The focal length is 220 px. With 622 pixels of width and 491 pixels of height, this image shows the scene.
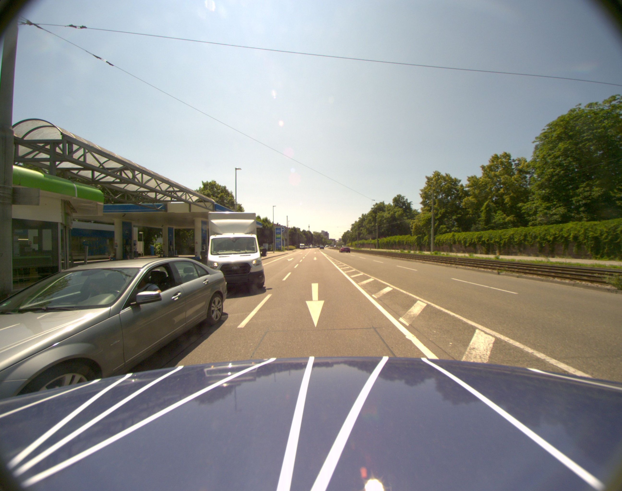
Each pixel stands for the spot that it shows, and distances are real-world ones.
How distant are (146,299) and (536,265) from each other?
21912mm

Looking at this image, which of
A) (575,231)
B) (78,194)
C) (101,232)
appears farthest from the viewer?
(101,232)

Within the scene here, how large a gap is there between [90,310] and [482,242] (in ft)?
112

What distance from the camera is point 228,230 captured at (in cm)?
958

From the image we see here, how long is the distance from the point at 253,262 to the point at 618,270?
62.2 feet

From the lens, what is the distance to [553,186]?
2155 cm

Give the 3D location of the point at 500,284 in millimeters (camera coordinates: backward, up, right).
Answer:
(-8862, -1478, 7654)

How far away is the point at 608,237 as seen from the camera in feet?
51.5

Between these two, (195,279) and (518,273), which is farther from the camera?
(518,273)

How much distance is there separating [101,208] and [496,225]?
3793 centimetres

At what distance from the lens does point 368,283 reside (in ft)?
30.1

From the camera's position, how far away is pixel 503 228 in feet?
94.7

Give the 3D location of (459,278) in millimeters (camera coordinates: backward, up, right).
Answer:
(-10380, -1446, 7004)

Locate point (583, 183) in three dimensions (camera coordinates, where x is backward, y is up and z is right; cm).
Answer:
(-1959, 579, 2435)

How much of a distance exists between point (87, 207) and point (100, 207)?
0.54 meters

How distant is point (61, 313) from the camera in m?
3.13

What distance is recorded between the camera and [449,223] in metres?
37.4

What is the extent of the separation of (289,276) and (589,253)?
23227 millimetres

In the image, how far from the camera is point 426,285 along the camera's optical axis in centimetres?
869

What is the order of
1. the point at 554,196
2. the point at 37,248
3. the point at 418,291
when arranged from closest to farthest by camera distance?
the point at 418,291
the point at 37,248
the point at 554,196

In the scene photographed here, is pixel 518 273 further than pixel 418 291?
Yes

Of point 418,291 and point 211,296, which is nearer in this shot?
point 211,296

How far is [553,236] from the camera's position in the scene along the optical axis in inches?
755
